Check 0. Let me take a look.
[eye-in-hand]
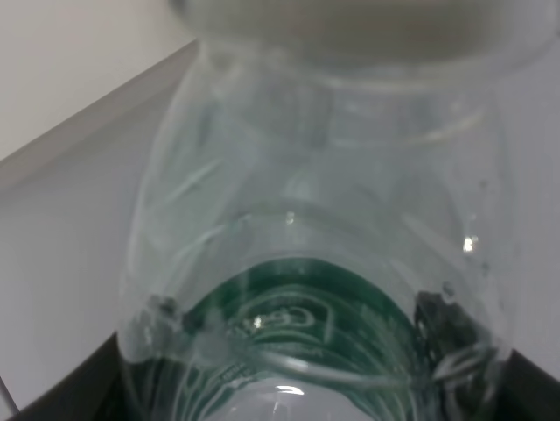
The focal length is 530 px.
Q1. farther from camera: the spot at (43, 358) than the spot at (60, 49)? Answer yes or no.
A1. Yes.

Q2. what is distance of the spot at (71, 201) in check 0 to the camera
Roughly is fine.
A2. 296 millimetres.

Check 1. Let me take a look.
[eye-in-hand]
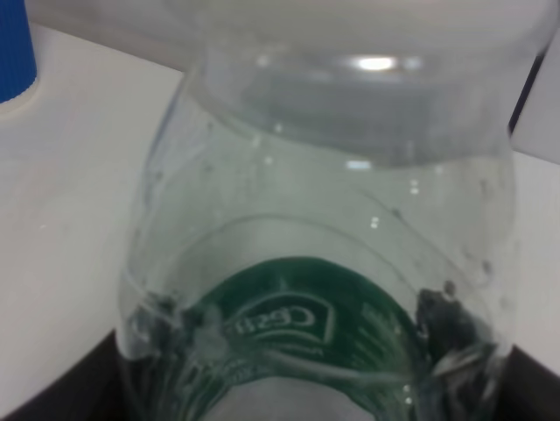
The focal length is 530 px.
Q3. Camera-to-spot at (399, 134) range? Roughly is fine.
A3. 312 millimetres.

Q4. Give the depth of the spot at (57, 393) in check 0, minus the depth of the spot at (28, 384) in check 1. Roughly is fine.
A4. -97 millimetres.

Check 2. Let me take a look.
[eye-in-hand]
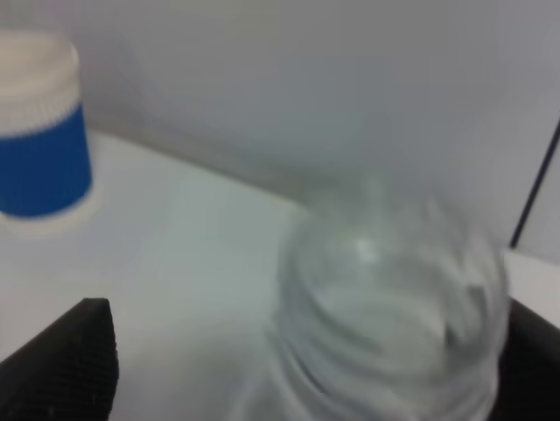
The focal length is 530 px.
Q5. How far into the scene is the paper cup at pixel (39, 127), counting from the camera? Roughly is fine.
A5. 285 millimetres.

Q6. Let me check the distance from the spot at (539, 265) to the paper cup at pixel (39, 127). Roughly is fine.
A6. 290 millimetres.

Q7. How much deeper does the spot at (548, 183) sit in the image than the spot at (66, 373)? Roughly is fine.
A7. 202 millimetres.

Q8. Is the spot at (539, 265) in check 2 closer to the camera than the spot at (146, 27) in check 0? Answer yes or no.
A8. No.

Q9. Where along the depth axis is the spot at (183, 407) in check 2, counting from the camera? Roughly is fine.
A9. 238 millimetres.

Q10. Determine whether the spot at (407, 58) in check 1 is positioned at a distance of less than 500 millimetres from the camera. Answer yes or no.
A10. Yes.

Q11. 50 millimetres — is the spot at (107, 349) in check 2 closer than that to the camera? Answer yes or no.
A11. No.

